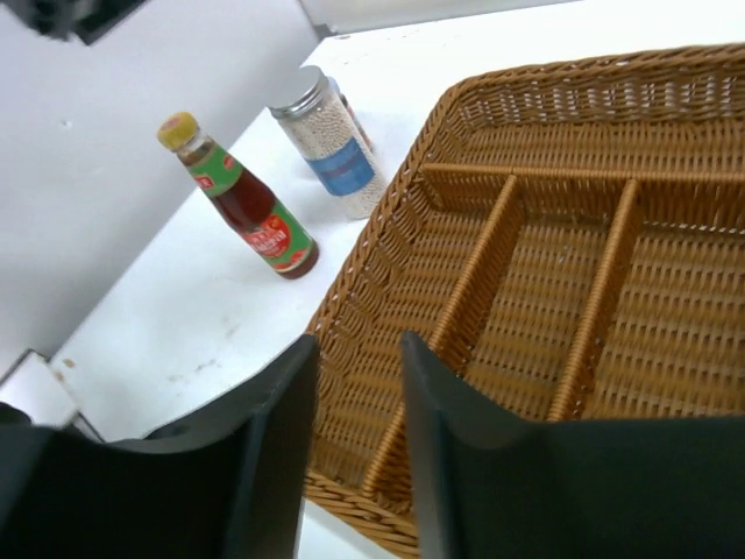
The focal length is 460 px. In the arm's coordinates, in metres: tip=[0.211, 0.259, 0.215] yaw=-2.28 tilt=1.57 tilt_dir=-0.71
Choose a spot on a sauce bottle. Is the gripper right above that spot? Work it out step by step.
Sauce bottle: at (245, 200)
Spot straight below the gripper: (502, 491)
Offset right in the image ~ -0.160 m
Offset up in the image ~ 0.239 m
Image right, in the arm's axes = (cos(yaw), sin(yaw)) = (cos(-2.28), sin(-2.28)) = (-0.651, -0.759)
Image up, in the arm's axes = (-sin(yaw), cos(yaw)) = (0.759, -0.651)
Move = offset right * image right + offset up * image up = -0.160 * (-0.651, -0.759) + 0.239 * (0.759, -0.651) = (0.286, -0.034) m
Goal = tip + move = (0.211, 0.259) + (0.286, -0.034) = (0.497, 0.225) m
Length of the move = sqrt(0.286**2 + (-0.034)**2) = 0.288 m
Lined up (within 0.02 m)? 0.288 >= 0.02, so no
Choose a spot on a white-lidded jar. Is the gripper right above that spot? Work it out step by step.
White-lidded jar: at (306, 105)
Spot straight below the gripper: (502, 491)
Offset right in the image ~ -0.078 m
Offset up in the image ~ 0.285 m
Image right, in the arm's axes = (cos(yaw), sin(yaw)) = (cos(-2.28), sin(-2.28)) = (-0.651, -0.759)
Image up, in the arm's axes = (-sin(yaw), cos(yaw)) = (0.759, -0.651)
Move = offset right * image right + offset up * image up = -0.078 * (-0.651, -0.759) + 0.285 * (0.759, -0.651) = (0.267, -0.126) m
Goal = tip + move = (0.211, 0.259) + (0.267, -0.126) = (0.478, 0.133) m
Length of the move = sqrt(0.267**2 + (-0.126)**2) = 0.295 m
Lined up (within 0.02 m)? 0.295 >= 0.02, so no
